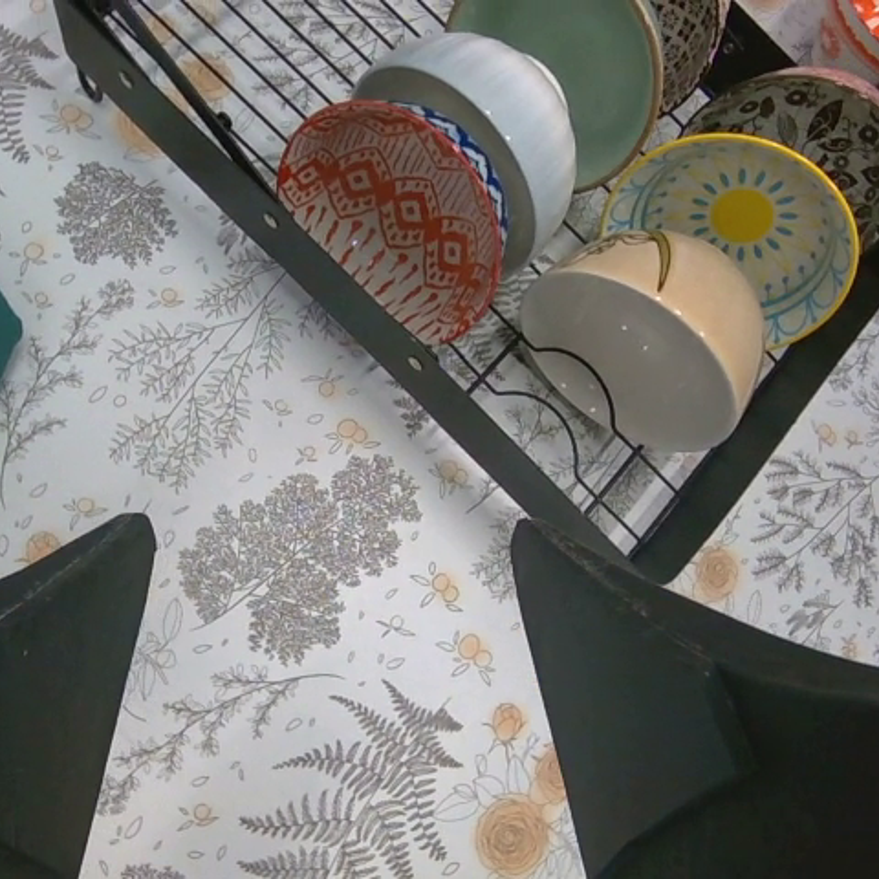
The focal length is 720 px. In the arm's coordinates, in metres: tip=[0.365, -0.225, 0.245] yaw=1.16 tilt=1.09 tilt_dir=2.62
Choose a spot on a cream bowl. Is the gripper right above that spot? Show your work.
Cream bowl: at (652, 330)
Spot straight below the gripper: (246, 568)
Gap right in the picture ≈ 0.162 m
Gap up in the picture ≈ 0.100 m
Picture right, in the arm's axes = (cos(yaw), sin(yaw)) = (cos(1.16), sin(1.16)) = (0.399, 0.917)
Picture up, in the arm's axes = (-sin(yaw), cos(yaw)) = (-0.917, 0.399)
Move = gap right × picture right + gap up × picture up = 0.162 × (0.399, 0.917) + 0.100 × (-0.917, 0.399) = (-0.027, 0.188) m
Goal = tip + move = (0.365, -0.225) + (-0.027, 0.188) = (0.338, -0.037) m
Length of the move = √((-0.027)² + 0.188²) = 0.190 m
Lined up (within 0.02 m)? 0.190 ≥ 0.02, so no
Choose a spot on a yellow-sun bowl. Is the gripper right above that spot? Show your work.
Yellow-sun bowl: at (738, 202)
Spot straight below the gripper: (246, 568)
Gap right in the picture ≈ 0.247 m
Gap up in the picture ≈ 0.192 m
Picture right, in the arm's axes = (cos(yaw), sin(yaw)) = (cos(1.16), sin(1.16)) = (0.399, 0.917)
Picture up, in the arm's axes = (-sin(yaw), cos(yaw)) = (-0.917, 0.399)
Move = gap right × picture right + gap up × picture up = 0.247 × (0.399, 0.917) + 0.192 × (-0.917, 0.399) = (-0.078, 0.303) m
Goal = tip + move = (0.365, -0.225) + (-0.078, 0.303) = (0.287, 0.078) m
Length of the move = √((-0.078)² + 0.303²) = 0.313 m
Lined up (within 0.02 m)? 0.313 ≥ 0.02, so no
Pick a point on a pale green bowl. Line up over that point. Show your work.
Pale green bowl: at (570, 54)
Spot straight below the gripper: (246, 568)
Gap right in the picture ≈ 0.136 m
Gap up in the picture ≈ 0.238 m
Picture right, in the arm's axes = (cos(yaw), sin(yaw)) = (cos(1.16), sin(1.16)) = (0.399, 0.917)
Picture up, in the arm's axes = (-sin(yaw), cos(yaw)) = (-0.917, 0.399)
Move = gap right × picture right + gap up × picture up = 0.136 × (0.399, 0.917) + 0.238 × (-0.917, 0.399) = (-0.164, 0.220) m
Goal = tip + move = (0.365, -0.225) + (-0.164, 0.220) = (0.201, -0.005) m
Length of the move = √((-0.164)² + 0.220²) = 0.274 m
Lined up to begin with (within 0.02 m)? 0.274 ≥ 0.02, so no
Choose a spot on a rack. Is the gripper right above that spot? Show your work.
Rack: at (370, 330)
Spot straight below the gripper: (246, 568)
Gap right in the picture ≈ 0.052 m
Gap up in the picture ≈ 0.112 m
Picture right, in the arm's axes = (cos(yaw), sin(yaw)) = (cos(1.16), sin(1.16)) = (0.399, 0.917)
Picture up, in the arm's axes = (-sin(yaw), cos(yaw)) = (-0.917, 0.399)
Move = gap right × picture right + gap up × picture up = 0.052 × (0.399, 0.917) + 0.112 × (-0.917, 0.399) = (-0.082, 0.092) m
Goal = tip + move = (0.365, -0.225) + (-0.082, 0.092) = (0.283, -0.133) m
Length of the move = √((-0.082)² + 0.092²) = 0.123 m
Lined up (within 0.02 m)? 0.123 ≥ 0.02, so no
